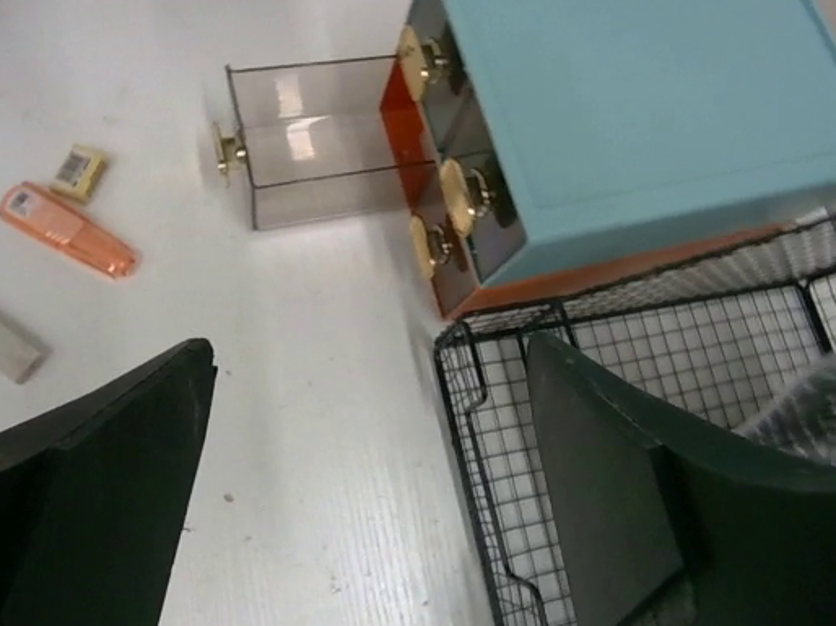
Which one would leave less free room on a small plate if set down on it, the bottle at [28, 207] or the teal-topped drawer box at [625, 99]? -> the teal-topped drawer box
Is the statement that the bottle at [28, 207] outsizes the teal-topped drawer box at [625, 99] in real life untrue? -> yes
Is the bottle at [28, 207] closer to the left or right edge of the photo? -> left
